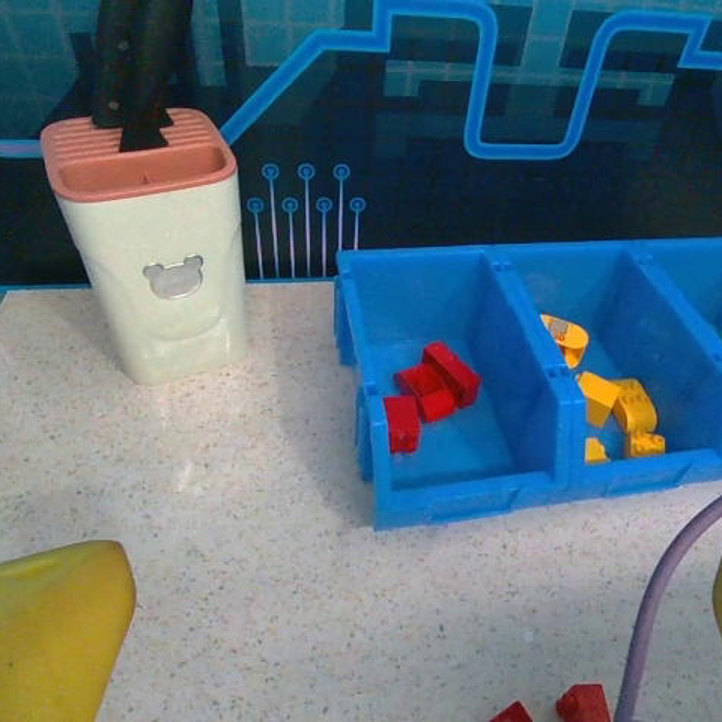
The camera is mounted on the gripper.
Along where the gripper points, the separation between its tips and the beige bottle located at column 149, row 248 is 0.368 m.
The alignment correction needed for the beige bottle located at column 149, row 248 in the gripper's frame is 0.211 m left and 0.055 m down.
